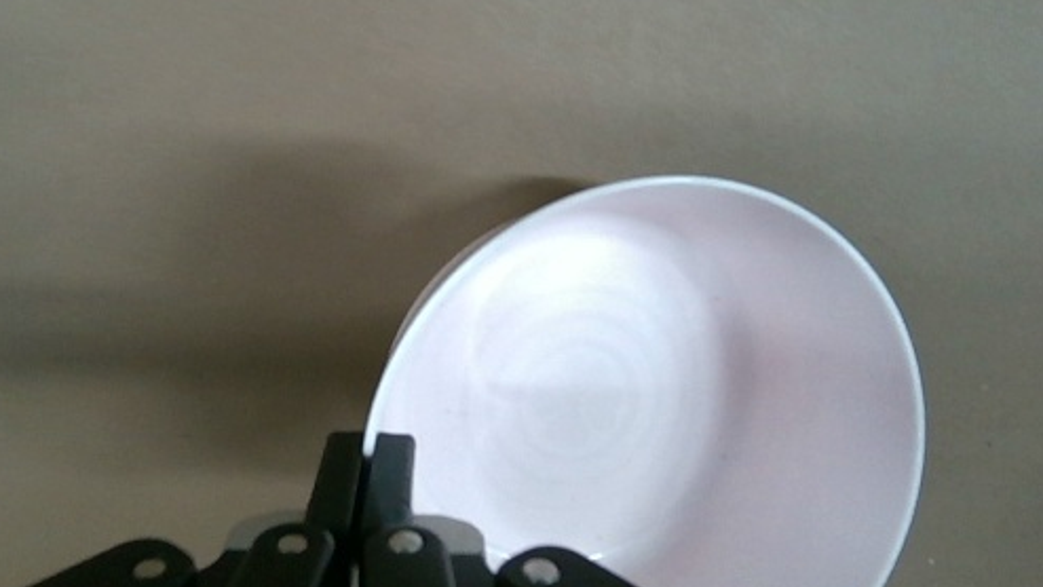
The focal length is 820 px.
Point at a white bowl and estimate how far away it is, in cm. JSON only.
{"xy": [659, 376], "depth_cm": 20.6}
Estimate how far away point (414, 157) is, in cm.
27.0
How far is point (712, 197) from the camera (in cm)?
17.1
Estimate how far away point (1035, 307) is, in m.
0.314
